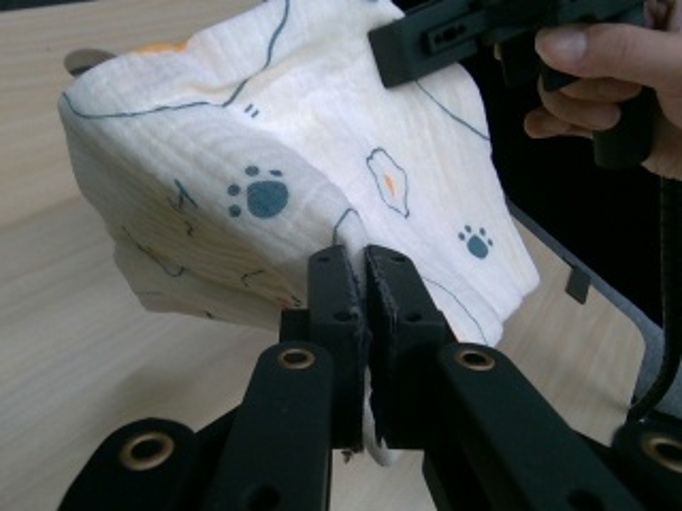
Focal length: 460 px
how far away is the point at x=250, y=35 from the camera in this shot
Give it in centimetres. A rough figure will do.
14 cm
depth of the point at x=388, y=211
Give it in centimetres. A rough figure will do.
17 cm
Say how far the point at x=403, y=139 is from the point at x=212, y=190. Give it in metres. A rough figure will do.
0.10 m
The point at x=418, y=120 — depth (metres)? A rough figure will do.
0.19 m
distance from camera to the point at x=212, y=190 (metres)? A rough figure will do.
0.12 m
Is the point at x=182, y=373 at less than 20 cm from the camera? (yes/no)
no
